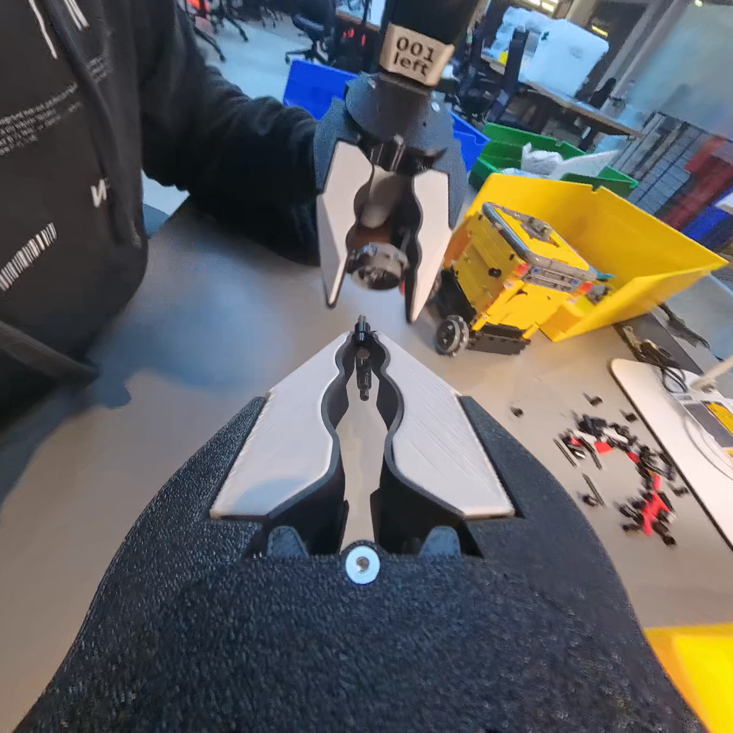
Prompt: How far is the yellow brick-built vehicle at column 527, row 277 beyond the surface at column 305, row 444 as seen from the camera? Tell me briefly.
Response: Close to 17.7 cm.

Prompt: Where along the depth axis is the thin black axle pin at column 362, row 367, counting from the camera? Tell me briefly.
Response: It's about 14.1 cm away.

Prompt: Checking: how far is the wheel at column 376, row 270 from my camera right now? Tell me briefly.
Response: Somewhere near 17.5 cm.

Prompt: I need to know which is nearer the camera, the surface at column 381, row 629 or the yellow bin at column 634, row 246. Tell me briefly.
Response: That would be the surface at column 381, row 629.

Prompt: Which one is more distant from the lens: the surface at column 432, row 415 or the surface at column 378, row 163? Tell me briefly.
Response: The surface at column 378, row 163 sits farther back.

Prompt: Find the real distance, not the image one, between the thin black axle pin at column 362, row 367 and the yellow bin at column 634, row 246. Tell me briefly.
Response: Straight line: 58.0 cm.

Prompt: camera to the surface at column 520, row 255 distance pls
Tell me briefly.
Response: Looks like 24.5 cm.

